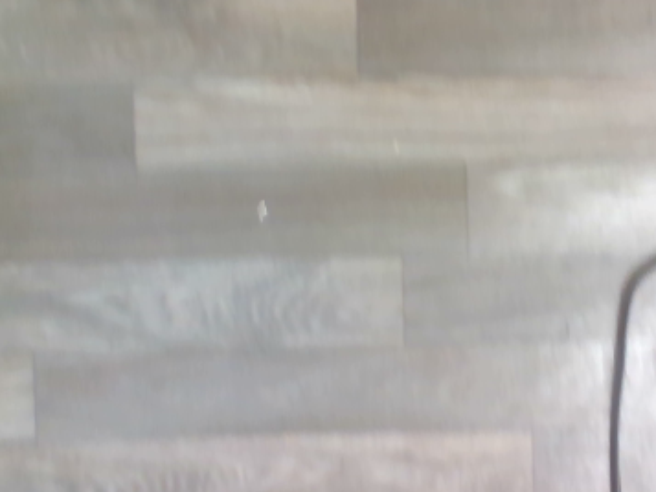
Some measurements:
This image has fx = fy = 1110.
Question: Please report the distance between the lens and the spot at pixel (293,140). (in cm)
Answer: 85.2 cm

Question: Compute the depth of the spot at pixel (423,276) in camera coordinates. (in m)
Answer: 0.855 m

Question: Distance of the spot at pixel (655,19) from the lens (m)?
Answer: 0.833 m

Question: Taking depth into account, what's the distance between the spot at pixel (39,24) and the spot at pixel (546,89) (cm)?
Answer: 38.8 cm

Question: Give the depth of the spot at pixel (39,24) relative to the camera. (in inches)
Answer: 33.6 in

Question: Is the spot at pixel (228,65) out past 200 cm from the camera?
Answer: No

